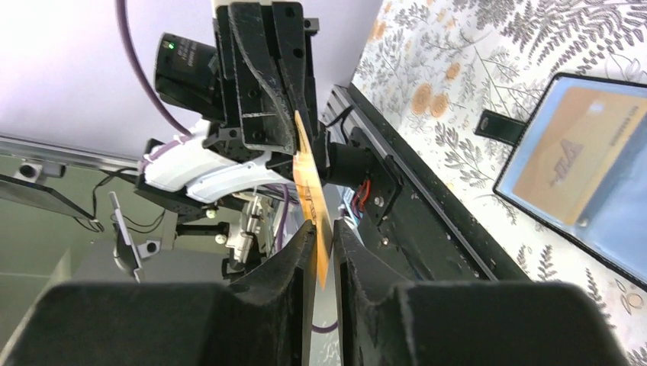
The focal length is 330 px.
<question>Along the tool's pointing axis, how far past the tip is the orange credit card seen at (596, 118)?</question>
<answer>about 8.8 centimeters</answer>
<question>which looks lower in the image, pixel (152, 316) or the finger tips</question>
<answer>pixel (152, 316)</answer>
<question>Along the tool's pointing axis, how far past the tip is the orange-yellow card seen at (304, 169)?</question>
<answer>about 3.6 centimeters</answer>
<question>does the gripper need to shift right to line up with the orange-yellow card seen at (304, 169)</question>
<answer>no</answer>
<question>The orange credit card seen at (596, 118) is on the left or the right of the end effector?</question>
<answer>right</answer>
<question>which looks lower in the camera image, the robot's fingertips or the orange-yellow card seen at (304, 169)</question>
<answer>the robot's fingertips</answer>
